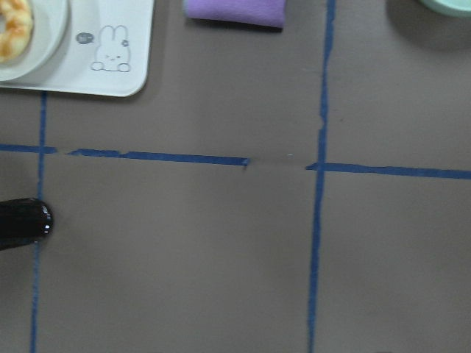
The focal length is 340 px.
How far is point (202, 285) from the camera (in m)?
0.45
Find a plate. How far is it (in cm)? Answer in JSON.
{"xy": [51, 12], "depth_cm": 48.1}
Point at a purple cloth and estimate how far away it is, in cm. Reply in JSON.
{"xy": [263, 12], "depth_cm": 41.1}
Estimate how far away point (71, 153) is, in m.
0.49
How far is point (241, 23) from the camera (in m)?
0.43
